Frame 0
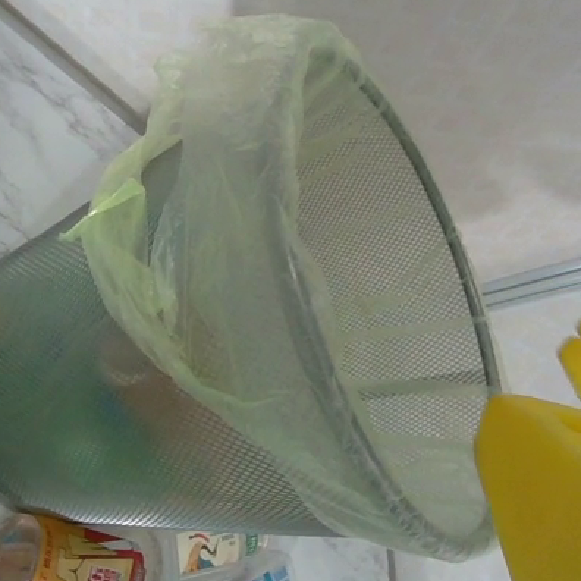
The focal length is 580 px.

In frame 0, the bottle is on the left.
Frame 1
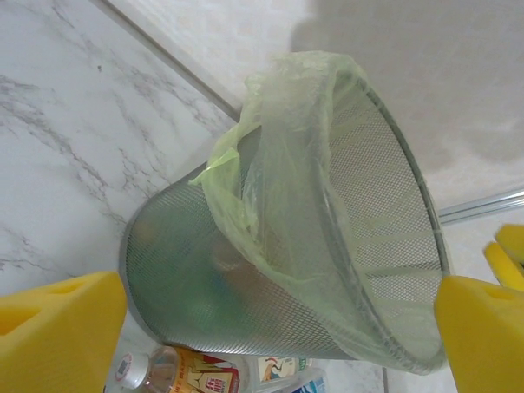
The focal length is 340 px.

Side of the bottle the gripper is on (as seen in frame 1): right
